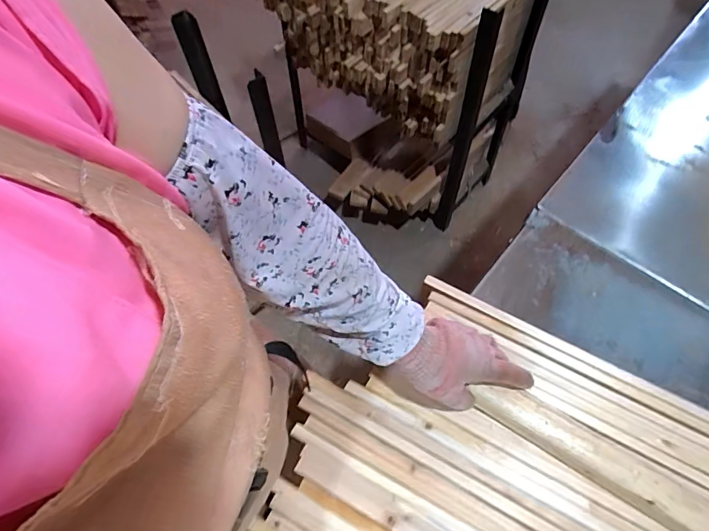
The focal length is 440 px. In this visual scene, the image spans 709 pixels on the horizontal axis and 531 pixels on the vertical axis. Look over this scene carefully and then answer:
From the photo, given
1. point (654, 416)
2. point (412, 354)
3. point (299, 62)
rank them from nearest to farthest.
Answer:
point (412, 354), point (654, 416), point (299, 62)

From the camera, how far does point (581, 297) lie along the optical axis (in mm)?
625

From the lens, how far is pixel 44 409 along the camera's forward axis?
158 millimetres

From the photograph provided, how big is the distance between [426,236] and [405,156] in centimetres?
28.7

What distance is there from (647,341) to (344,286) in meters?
0.47

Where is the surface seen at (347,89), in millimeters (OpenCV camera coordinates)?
(-17, -495, 1236)

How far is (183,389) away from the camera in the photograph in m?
0.18

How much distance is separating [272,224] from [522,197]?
1388 mm

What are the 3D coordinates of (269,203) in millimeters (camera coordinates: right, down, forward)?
(-65, -48, 347)

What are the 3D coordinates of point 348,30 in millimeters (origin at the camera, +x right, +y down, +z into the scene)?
(-10, -558, 1041)

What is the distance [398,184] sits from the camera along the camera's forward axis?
54.25 inches

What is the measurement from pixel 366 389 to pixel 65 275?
419 mm

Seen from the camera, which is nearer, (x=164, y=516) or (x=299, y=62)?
(x=164, y=516)

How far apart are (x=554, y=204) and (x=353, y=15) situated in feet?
2.11

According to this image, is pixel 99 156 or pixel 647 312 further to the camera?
pixel 647 312

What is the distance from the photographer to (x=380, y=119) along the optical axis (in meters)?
1.43

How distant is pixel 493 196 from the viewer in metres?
1.57

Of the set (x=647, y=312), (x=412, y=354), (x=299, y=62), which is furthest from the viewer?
(x=299, y=62)

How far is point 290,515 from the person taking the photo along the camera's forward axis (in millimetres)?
481

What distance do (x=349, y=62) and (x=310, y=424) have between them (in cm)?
92.6

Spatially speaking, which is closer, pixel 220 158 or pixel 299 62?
pixel 220 158

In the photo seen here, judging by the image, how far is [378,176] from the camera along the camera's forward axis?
141.5cm

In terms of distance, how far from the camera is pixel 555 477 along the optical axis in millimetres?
481
